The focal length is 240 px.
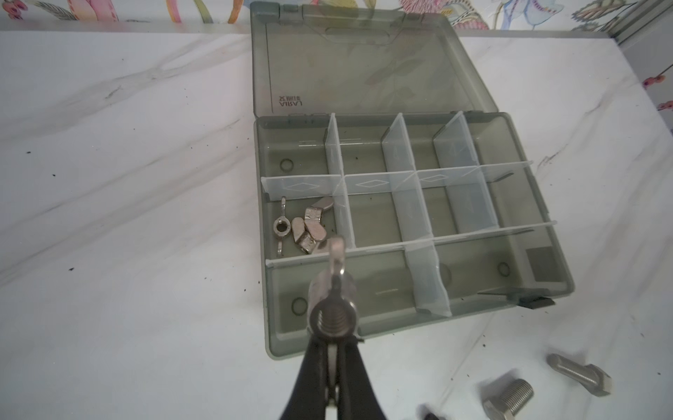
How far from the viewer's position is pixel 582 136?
0.367 m

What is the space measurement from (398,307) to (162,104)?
0.332 meters

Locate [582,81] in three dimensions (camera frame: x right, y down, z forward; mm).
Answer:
(432, -198, 407)

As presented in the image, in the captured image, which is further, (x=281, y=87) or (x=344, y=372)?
(x=281, y=87)

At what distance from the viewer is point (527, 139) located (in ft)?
1.137

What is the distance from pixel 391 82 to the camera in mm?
331

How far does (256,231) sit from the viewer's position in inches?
9.61

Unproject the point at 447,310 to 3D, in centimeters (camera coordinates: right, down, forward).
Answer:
(9.5, 8.3, 19.6)

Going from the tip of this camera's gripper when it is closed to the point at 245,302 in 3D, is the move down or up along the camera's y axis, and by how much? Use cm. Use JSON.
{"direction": "down", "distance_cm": 3.7}

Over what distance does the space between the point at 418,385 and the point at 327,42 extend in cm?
40.3

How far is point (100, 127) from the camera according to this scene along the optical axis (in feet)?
0.811

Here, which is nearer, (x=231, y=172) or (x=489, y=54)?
(x=231, y=172)

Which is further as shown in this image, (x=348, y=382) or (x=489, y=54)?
(x=489, y=54)

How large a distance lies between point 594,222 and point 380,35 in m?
0.390

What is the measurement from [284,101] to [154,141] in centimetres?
14.6

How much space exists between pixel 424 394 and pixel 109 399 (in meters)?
0.272

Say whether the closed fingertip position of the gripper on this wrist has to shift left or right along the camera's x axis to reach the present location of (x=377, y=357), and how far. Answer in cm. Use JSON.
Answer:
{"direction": "right", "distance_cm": 4.4}

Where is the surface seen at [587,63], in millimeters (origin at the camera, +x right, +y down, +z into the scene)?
(460, -238, 424)

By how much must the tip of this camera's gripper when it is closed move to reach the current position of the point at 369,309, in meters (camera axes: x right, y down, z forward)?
(0.038, 0.050, 0.145)

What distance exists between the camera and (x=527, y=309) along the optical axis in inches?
10.65

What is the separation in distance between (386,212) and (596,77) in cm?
48.5

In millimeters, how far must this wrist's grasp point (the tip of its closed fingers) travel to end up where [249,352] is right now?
160

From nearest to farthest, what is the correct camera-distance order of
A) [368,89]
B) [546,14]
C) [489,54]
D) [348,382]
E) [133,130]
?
1. [348,382]
2. [133,130]
3. [368,89]
4. [489,54]
5. [546,14]

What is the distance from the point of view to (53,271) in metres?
0.206

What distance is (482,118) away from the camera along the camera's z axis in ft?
0.943

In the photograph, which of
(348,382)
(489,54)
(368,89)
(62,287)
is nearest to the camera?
(348,382)

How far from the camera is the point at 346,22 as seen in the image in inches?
13.82
